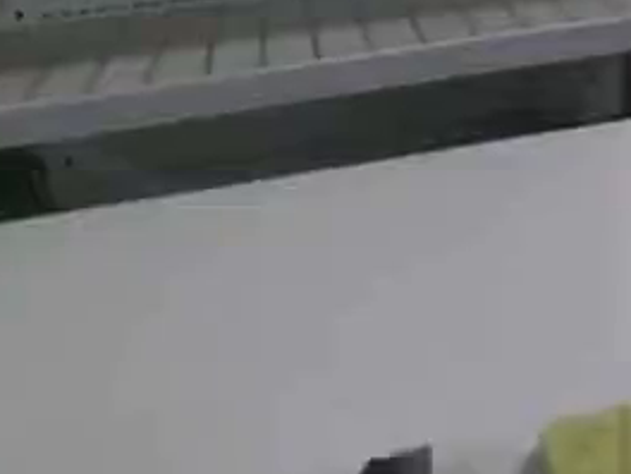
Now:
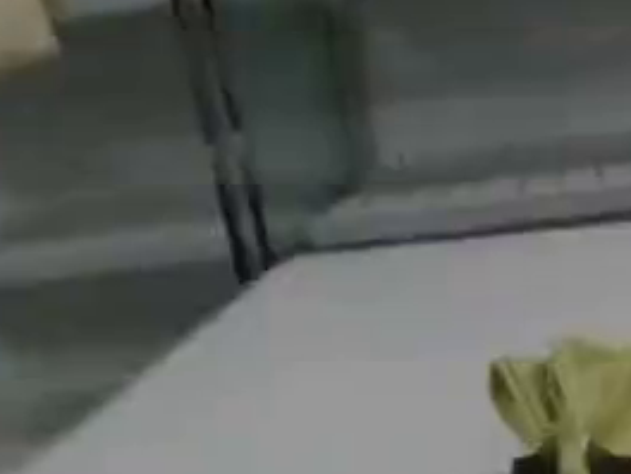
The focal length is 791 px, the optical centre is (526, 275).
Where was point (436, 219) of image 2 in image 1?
[82, 114]
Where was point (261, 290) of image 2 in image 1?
out of view
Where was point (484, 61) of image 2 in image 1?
out of view
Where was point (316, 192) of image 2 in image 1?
out of view
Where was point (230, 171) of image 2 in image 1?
out of view
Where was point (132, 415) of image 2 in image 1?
out of view
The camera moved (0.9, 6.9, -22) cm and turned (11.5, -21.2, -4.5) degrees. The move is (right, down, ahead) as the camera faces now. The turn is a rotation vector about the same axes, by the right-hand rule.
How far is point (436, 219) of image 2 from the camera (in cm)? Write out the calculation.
Same point in image 1: (82, 114)
Lens distortion: small
Without the rotation = (82, 114) rotated by (-11.5, 21.2, 4.5) degrees = (425, 267)
Disparity in y = 267 - 219 = 48 px
Pixels from centre = 267 - 275 = -8 px
Depth = (focal length * move down - pixels from centre * move ahead) / disparity = (791 * 6.9 - (-8) * (-22)) / 48 = (5457.9 - 176) / 48 = 5281.9 / 48 = 110.0 cm
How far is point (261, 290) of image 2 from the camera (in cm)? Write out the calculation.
Same point in image 1: out of view, so can't triangulate
Depth: about 61.0 cm
